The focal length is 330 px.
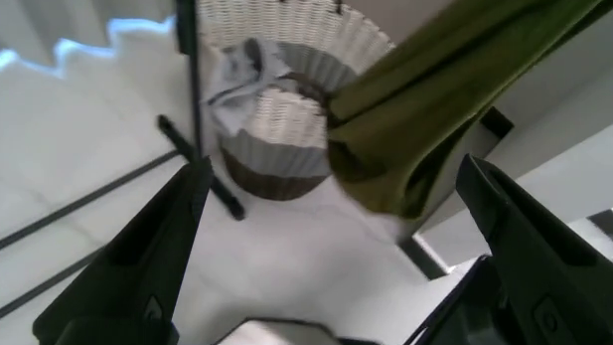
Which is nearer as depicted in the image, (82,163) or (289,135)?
(289,135)

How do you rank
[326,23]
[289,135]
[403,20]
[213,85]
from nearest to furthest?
[213,85]
[289,135]
[326,23]
[403,20]

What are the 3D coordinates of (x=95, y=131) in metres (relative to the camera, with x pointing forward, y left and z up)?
(0.937, 0.612, 0.119)

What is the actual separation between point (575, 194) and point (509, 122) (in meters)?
0.890

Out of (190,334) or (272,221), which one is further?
(272,221)

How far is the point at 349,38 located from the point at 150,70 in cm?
69.8

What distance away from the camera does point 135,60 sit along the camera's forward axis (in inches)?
42.96

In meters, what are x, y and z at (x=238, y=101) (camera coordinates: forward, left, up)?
(0.556, 0.115, 0.121)

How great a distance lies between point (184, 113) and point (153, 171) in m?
0.227

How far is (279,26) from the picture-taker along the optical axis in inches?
31.38

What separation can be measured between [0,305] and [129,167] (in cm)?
40.5

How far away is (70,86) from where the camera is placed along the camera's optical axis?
982 mm

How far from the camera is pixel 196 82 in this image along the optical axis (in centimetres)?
63.4

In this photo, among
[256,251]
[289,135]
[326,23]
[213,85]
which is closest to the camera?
[213,85]

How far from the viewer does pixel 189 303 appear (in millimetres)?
787

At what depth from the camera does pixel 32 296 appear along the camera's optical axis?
0.707 m

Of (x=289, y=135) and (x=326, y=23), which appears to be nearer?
(x=289, y=135)

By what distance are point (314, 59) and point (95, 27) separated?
2.289 ft

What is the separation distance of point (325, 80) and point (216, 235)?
0.531m

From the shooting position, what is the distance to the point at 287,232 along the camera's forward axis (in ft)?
3.092

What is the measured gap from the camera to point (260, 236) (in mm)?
915

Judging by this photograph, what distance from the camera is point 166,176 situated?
921mm

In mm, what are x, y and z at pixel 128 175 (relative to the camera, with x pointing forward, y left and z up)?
(889, 489, -8)
